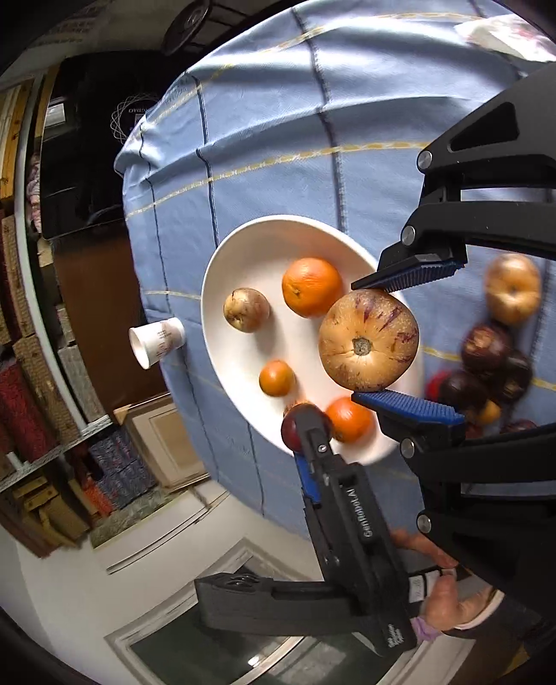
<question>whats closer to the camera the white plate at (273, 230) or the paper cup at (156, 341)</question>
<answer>The white plate</answer>
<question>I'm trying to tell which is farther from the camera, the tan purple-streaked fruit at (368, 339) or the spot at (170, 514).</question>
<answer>The spot at (170, 514)</answer>
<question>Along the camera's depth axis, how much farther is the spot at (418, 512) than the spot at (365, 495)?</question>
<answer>0.150m</answer>
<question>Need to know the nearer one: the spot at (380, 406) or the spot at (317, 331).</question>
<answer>The spot at (380, 406)</answer>
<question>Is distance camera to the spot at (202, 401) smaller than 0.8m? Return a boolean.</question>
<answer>True</answer>
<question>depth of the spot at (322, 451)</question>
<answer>0.149m</answer>
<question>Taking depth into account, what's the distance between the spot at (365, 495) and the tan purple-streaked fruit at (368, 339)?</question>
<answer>0.073m</answer>
